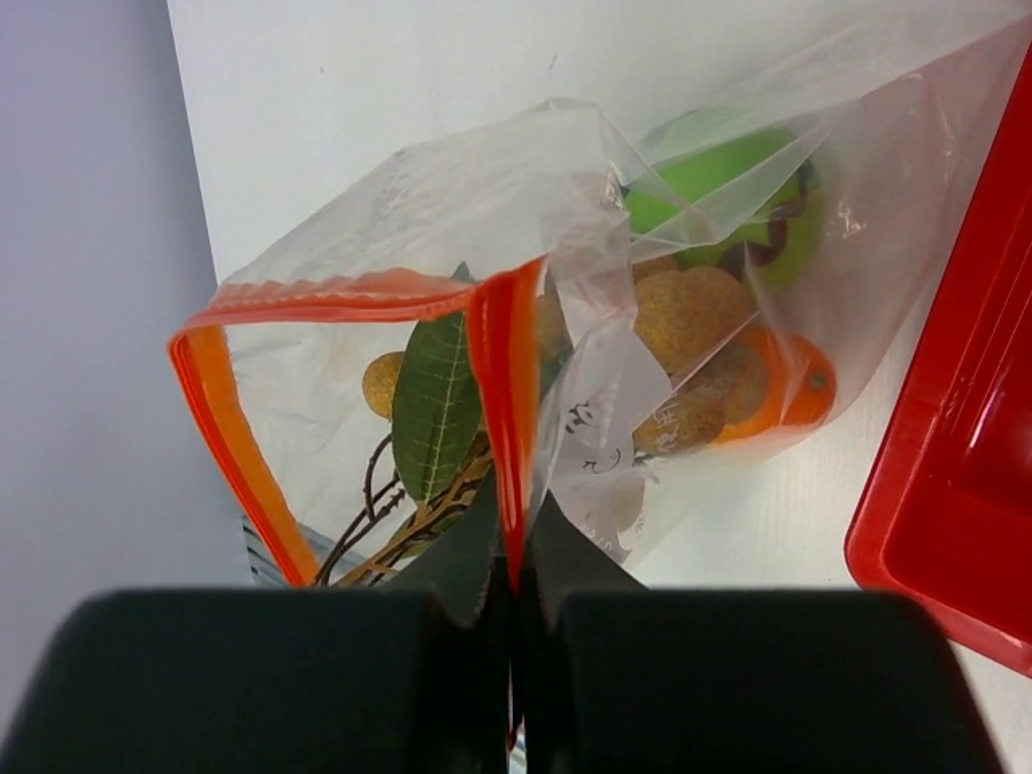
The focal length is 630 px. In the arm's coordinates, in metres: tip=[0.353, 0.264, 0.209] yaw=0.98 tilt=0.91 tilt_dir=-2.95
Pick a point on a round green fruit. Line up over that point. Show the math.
Round green fruit: pixel (718, 184)
Going straight down, the gripper lands at: (775, 362)
Gap right in the picture ≈ -0.036 m
Gap up in the picture ≈ 0.071 m
Picture right, in the arm's axes = (cos(yaw), sin(yaw)) = (cos(0.98), sin(0.98)) = (0.557, 0.830)
Picture up, in the arm's axes = (-sin(yaw), cos(yaw)) = (-0.830, 0.557)
Move = gap right × picture right + gap up × picture up = -0.036 × (0.557, 0.830) + 0.071 × (-0.830, 0.557) = (-0.079, 0.010) m
New position = tip + move = (0.353, 0.264) + (-0.079, 0.010) = (0.274, 0.274) m
Distance to move = √((-0.079)² + 0.010²) = 0.080 m
Lined up to begin with (within 0.02 m)? 0.080 ≥ 0.02, so no
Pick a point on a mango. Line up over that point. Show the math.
Mango: pixel (792, 386)
Going straight down, the gripper lands at: (775, 362)
Gap right in the picture ≈ 0.007 m
Gap up in the picture ≈ -0.010 m
Picture right, in the arm's axes = (cos(yaw), sin(yaw)) = (cos(0.98), sin(0.98)) = (0.557, 0.830)
Picture up, in the arm's axes = (-sin(yaw), cos(yaw)) = (-0.830, 0.557)
Move = gap right × picture right + gap up × picture up = 0.007 × (0.557, 0.830) + (-0.010) × (-0.830, 0.557) = (0.012, 0.000) m
New position = tip + move = (0.353, 0.264) + (0.012, 0.000) = (0.365, 0.264) m
Distance to move = √(0.012² + 0.000²) = 0.012 m
Lined up to begin with (within 0.02 m)? 0.012 < 0.02, so yes
